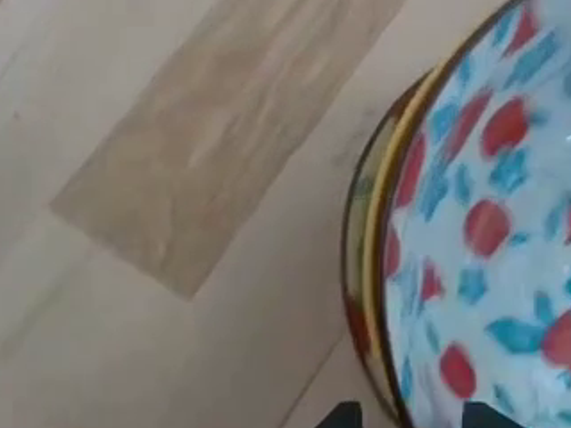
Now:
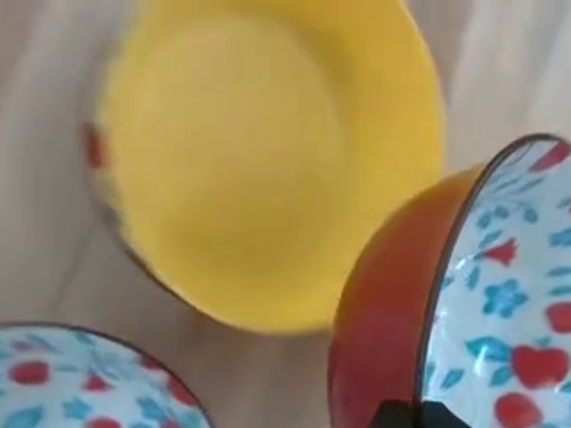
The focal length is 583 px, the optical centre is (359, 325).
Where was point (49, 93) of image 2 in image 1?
[285, 234]
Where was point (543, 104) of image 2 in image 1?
out of view
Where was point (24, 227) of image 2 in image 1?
[217, 386]
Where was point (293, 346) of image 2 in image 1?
out of view
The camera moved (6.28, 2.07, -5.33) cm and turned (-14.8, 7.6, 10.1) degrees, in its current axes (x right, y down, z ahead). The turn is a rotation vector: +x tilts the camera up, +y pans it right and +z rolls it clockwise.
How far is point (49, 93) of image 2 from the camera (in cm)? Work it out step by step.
In image 1: (285, 234)
Lens distortion: small
With the camera's turn undone = (285, 234) rotated by (14.8, -7.6, -10.1) degrees = (165, 89)
Shift in x = 165 - 49 = 116 px
Pixels from centre = 165 - 359 = -194 px
Depth = (focal length * move right - pixels from centre * move ahead) / shift = (583 * 6.28 - (-194) * (-5.33)) / 116 = (3661.24 - 1034.02) / 116 = 2627.22 / 116 = 22.6 cm
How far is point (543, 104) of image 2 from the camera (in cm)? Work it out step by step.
In image 1: out of view, so can't triangulate
Depth by eye ≈ 31.1 cm
